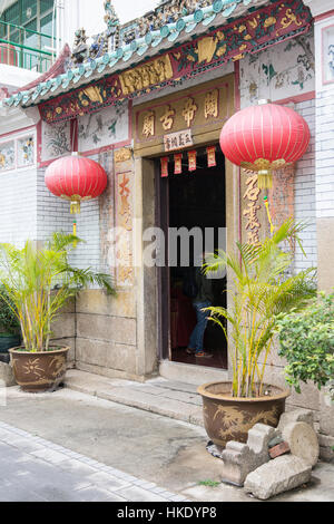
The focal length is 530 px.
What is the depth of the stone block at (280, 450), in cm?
407.8
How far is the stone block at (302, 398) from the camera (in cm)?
511.7
